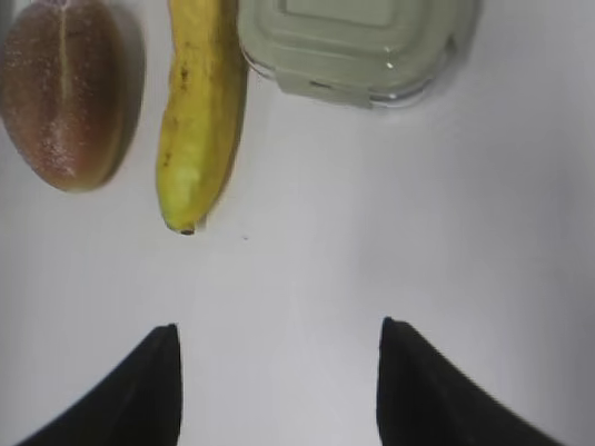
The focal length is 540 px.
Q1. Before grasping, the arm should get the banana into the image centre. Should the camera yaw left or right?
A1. Left.

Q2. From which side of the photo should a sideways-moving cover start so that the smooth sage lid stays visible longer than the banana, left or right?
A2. Left.

